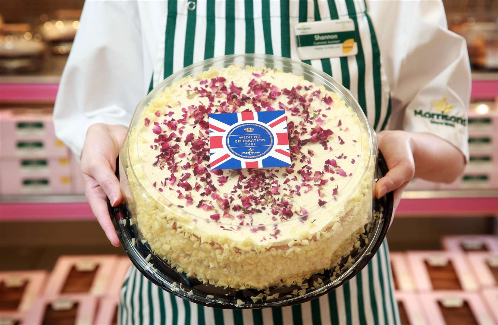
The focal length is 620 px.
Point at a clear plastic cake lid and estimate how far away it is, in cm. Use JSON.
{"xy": [249, 182], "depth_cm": 67.6}
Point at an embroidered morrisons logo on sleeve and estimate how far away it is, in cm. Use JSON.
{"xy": [442, 114], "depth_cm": 85.1}
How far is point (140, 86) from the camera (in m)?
0.879
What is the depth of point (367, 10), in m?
0.816
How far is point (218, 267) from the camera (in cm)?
65.6
